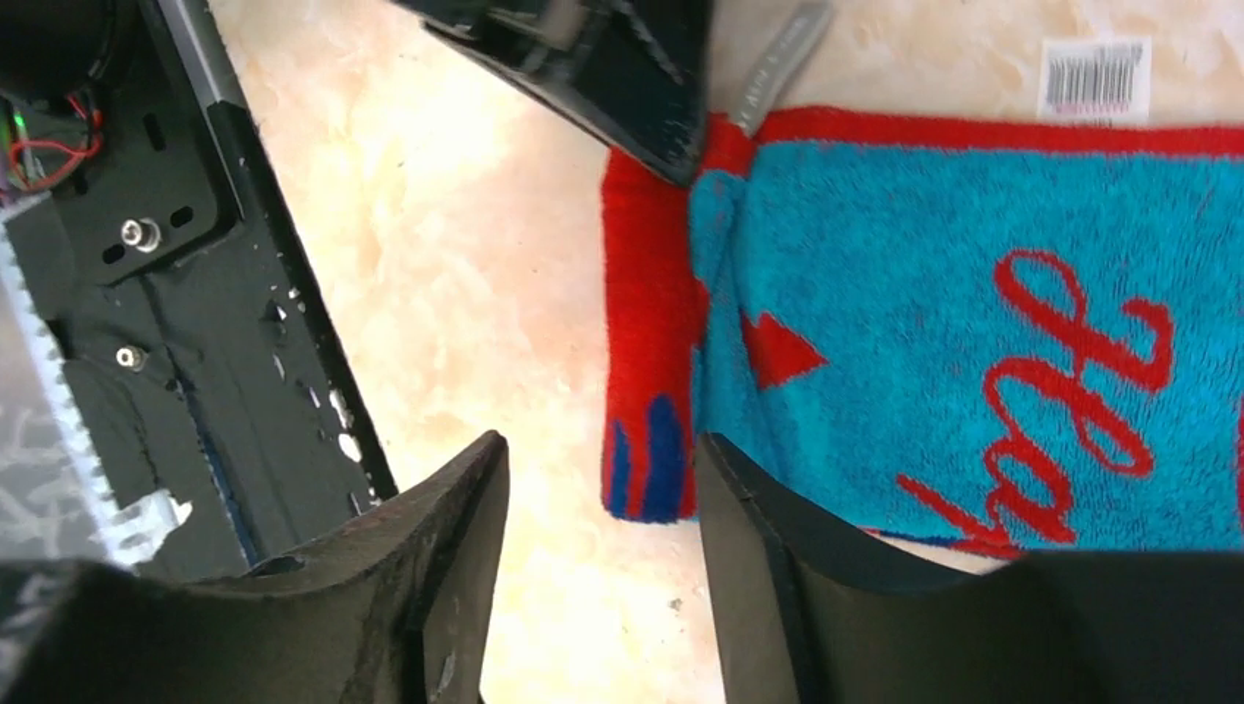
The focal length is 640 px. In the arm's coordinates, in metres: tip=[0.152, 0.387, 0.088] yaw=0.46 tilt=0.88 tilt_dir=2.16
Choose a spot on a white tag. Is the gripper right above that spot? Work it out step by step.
White tag: at (1095, 69)
Going straight down, the gripper lands at: (627, 425)
Offset right in the image ≈ 0.140 m
Offset up in the image ≈ 0.108 m
Image right, in the arm's axes = (cos(yaw), sin(yaw)) = (cos(0.46), sin(0.46)) = (0.896, 0.444)
Image up, in the arm's axes = (-sin(yaw), cos(yaw)) = (-0.444, 0.896)
Move = offset right × image right + offset up × image up = 0.140 × (0.896, 0.444) + 0.108 × (-0.444, 0.896) = (0.077, 0.159) m
Goal = tip + move = (0.152, 0.387) + (0.077, 0.159) = (0.229, 0.546) m
Length of the move = √(0.077² + 0.159²) = 0.177 m
Lined up (within 0.02 m)? 0.177 ≥ 0.02, so no
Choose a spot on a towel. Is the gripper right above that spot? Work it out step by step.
Towel: at (926, 301)
Going straight down, the gripper lands at: (627, 425)
Offset right in the image ≈ 0.089 m
Offset up in the image ≈ 0.037 m
Image right, in the arm's axes = (cos(yaw), sin(yaw)) = (cos(0.46), sin(0.46)) = (0.896, 0.444)
Image up, in the arm's axes = (-sin(yaw), cos(yaw)) = (-0.444, 0.896)
Move = offset right × image right + offset up × image up = 0.089 × (0.896, 0.444) + 0.037 × (-0.444, 0.896) = (0.063, 0.073) m
Goal = tip + move = (0.152, 0.387) + (0.063, 0.073) = (0.215, 0.460) m
Length of the move = √(0.063² + 0.073²) = 0.096 m
Lined up (within 0.02 m)? 0.096 ≥ 0.02, so no
